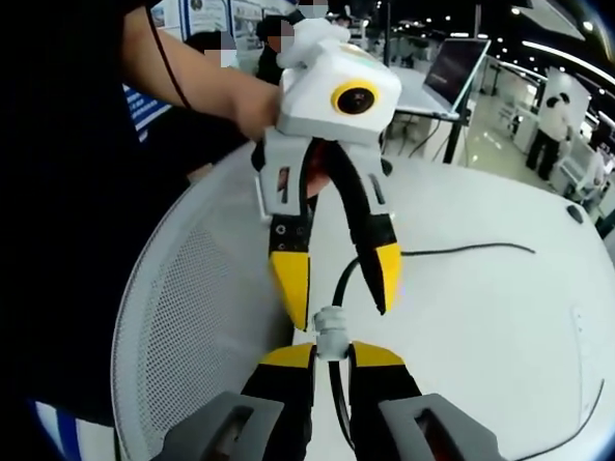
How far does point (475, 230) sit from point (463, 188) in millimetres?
147

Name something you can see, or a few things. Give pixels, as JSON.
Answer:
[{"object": "white cable gland", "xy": [330, 329]}]

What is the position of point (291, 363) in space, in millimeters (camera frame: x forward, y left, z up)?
(80, 7, -55)

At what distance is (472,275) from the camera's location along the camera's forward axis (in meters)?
0.29

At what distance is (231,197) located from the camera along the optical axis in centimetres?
28.0

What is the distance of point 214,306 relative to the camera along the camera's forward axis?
23.1 centimetres

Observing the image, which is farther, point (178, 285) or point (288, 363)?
point (178, 285)

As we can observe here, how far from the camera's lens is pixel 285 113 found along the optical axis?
0.12 m

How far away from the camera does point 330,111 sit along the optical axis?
0.389 feet

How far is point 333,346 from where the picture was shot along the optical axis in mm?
108

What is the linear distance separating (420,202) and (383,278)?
0.34m

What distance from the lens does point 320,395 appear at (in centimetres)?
20.4

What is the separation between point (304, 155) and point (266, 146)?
1.05 inches

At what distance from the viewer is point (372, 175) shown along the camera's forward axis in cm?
15.1

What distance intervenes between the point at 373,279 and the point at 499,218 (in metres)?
0.46

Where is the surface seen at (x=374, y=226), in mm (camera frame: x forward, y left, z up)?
(141, -45, 3)

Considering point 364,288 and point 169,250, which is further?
point 364,288

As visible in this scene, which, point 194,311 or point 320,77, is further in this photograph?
point 194,311
